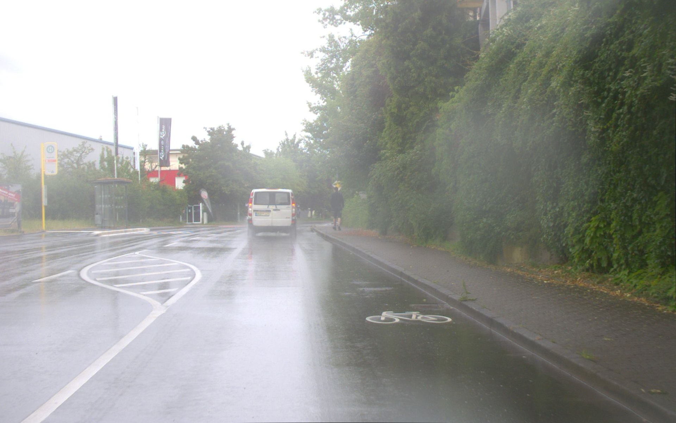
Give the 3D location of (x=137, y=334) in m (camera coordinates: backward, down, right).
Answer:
(-12.64, 1.32, -2.07)

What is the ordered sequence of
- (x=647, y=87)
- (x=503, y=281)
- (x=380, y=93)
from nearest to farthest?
1. (x=647, y=87)
2. (x=503, y=281)
3. (x=380, y=93)

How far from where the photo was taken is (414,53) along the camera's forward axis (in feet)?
109

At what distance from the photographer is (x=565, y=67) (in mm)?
16496

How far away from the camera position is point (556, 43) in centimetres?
1735

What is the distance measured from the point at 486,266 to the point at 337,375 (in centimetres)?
1186

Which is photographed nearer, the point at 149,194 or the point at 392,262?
the point at 392,262

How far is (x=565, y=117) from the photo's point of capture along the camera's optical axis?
1711cm

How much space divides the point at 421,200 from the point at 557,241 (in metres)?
11.8

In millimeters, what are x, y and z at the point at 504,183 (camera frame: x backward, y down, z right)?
(-23159, -457, 3234)

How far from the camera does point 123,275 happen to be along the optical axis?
21.2 m

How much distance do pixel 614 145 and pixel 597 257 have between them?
2140 millimetres

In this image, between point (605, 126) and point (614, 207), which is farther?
point (614, 207)

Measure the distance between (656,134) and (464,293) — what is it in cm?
338

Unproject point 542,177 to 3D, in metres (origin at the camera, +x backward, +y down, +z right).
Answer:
(-20.21, -0.49, 3.46)

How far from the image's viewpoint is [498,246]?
2152cm

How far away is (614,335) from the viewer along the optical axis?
11303 mm

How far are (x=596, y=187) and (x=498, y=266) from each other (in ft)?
15.3

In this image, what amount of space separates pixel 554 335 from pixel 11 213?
1525 inches

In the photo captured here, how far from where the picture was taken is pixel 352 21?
187 ft

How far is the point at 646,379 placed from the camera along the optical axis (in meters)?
8.83

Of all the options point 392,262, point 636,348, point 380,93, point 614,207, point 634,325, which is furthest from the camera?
point 380,93

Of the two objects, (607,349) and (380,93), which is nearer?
(607,349)
